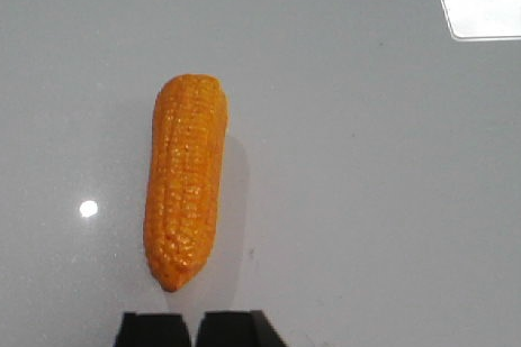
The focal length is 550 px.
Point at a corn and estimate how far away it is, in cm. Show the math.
Position in the image: (190, 108)
Edges: (149, 180), (218, 186)
Size in the image = √((218 − 149)² + (186 − 180)²) = 69 px
Actual size ≈ 3.8 cm
Distance = focal length × actual size / size in the image = 550 × 3.8 / 69 = 30.3 cm
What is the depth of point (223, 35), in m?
0.41
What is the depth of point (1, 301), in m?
0.31
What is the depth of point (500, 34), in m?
0.39
